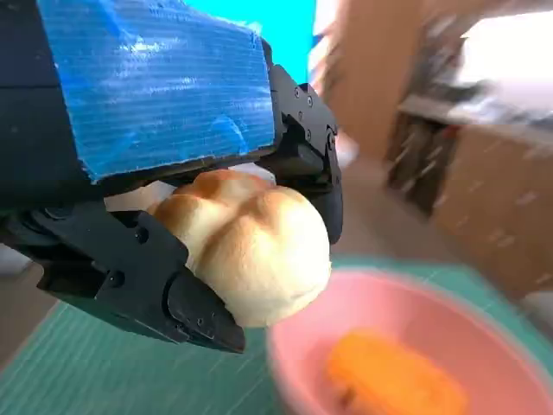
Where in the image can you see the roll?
(246, 245)

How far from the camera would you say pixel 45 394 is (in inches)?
10.39

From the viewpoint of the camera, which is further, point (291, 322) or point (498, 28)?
point (498, 28)

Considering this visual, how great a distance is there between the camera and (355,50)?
10.297 feet

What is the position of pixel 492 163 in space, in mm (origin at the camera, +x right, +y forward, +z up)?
(1264, 1959, 267)

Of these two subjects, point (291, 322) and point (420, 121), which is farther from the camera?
point (420, 121)

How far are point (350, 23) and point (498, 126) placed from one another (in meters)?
1.747

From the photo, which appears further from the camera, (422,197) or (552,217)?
(422,197)

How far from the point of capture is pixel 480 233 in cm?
197.1

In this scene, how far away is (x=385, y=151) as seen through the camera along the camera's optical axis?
127.92 inches

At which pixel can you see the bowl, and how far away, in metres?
(302,372), 0.272 metres

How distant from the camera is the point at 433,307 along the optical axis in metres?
0.315

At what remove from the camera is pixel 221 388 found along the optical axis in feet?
0.969

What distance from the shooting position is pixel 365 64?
312.4cm

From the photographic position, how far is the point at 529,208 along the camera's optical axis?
5.554 ft

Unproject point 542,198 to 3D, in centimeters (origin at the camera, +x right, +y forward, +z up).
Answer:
(130.2, 163.7, 5.5)

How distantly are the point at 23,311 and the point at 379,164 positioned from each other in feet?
9.713

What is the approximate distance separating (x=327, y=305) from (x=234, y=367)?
105 mm
